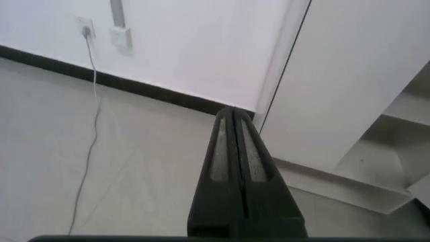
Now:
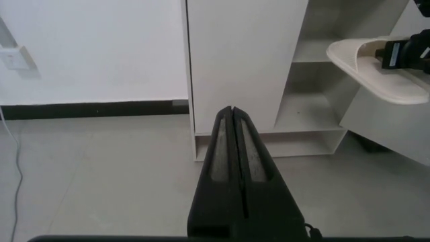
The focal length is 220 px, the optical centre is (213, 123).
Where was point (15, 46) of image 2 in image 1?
[123, 27]
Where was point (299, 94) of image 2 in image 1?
[369, 142]
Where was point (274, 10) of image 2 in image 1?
[385, 67]
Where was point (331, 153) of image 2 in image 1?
[386, 213]
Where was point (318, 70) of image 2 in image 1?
[398, 122]
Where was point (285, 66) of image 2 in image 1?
[373, 119]
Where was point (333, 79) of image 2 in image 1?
[415, 140]
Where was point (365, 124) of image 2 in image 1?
out of view
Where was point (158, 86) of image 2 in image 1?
[229, 91]
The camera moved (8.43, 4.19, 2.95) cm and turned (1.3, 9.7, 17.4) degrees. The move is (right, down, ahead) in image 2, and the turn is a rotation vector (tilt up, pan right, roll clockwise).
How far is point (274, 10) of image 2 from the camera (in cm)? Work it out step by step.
Match in image 1: (385, 67)
Lens distortion: small
With the camera's turn undone = (385, 67) rotated by (-1.3, -9.7, -17.4) degrees = (311, 39)
Shift in x = 311 - 274 = 37 px
Pixels from centre = 311 - 213 = 98 px
Depth = (focal length * move right - pixels from centre * move ahead) / shift = (220 * 8.43 - 98 * 2.95) / 37 = (1854.6 - 289.1) / 37 = 1565.5 / 37 = 42.3 cm
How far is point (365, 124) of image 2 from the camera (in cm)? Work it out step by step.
Match in image 1: out of view, so can't triangulate
Estimated depth ~ 60.9 cm
